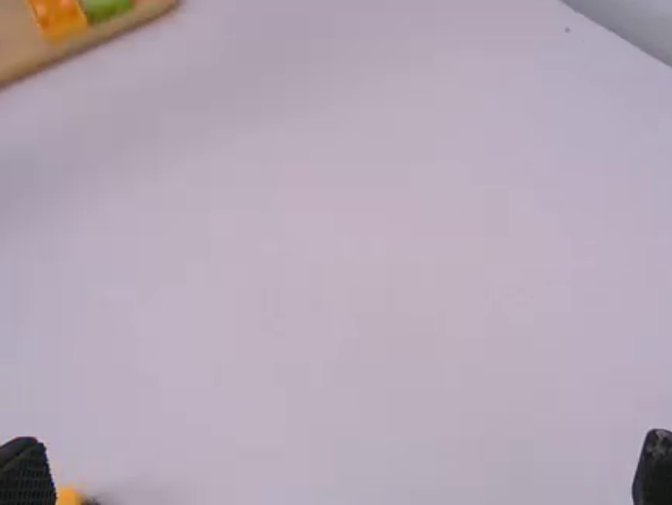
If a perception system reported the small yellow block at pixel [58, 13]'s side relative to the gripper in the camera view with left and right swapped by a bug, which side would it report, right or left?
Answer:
Right
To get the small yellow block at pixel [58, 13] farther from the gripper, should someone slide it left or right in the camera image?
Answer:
Left
